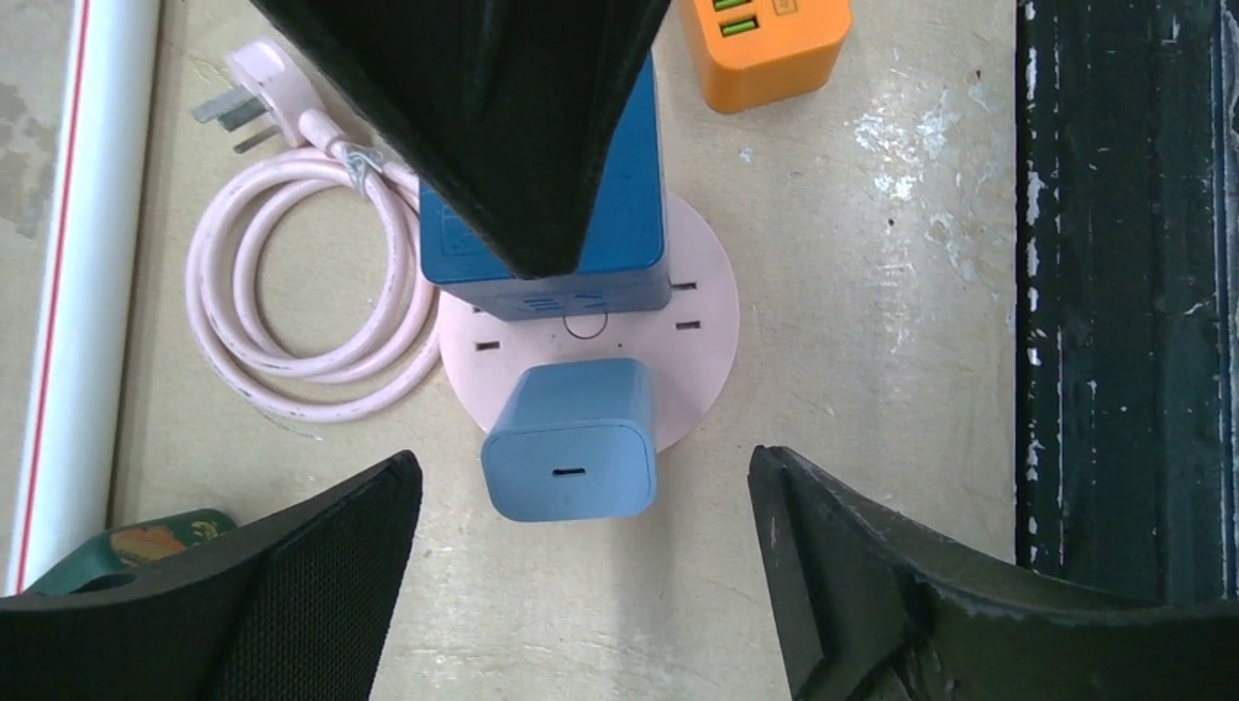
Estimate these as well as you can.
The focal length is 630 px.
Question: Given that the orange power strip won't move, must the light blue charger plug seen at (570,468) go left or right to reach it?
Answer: right

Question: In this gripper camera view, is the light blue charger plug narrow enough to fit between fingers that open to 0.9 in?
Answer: no

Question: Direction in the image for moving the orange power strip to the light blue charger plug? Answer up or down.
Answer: down

